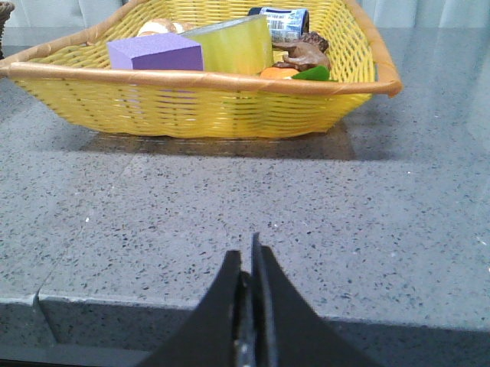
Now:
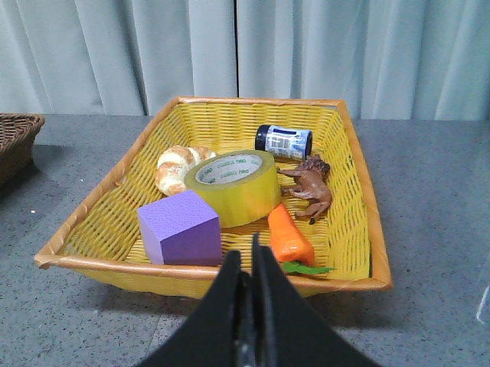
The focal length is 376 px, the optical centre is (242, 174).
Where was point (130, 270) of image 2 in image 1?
[92, 75]
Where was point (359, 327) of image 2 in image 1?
[360, 160]
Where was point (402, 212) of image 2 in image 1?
[407, 84]
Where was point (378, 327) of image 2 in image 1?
[382, 159]
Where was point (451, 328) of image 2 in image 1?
[465, 159]
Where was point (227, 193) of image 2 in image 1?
[212, 39]
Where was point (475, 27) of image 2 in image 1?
out of view
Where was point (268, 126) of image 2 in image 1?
[260, 8]
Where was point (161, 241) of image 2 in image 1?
[133, 58]
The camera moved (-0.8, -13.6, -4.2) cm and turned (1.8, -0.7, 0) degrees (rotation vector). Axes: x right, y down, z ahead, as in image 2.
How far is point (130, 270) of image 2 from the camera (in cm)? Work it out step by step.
Same point in image 1: (92, 75)
Lens distortion: small
With the camera's turn undone = (92, 75) rotated by (-1.8, 0.7, 0) degrees = (98, 88)
Disparity in y = 88 - 270 = -182 px
Pixels from centre = 88 - 174 = -86 px
Depth = (focal length * move down - pixels from centre * move ahead) / disparity = (376 * (-13.6) - (-86) * (-4.2)) / (-182) = (-5113.6 - 361.2) / (-182) = -5474.8 / (-182) = 30.1 cm
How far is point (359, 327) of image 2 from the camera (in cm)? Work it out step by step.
Same point in image 1: (360, 160)
Lens distortion: small
With the camera's turn undone = (360, 160) rotated by (-1.8, 0.7, 0) degrees = (365, 172)
Disparity in y = 172 - 327 = -155 px
Pixels from centre = 172 - 174 = -2 px
Depth = (focal length * move down - pixels from centre * move ahead) / disparity = (376 * (-13.6) - (-2) * (-4.2)) / (-155) = (-5113.6 - 8.4) / (-155) = -5122 / (-155) = 33.0 cm
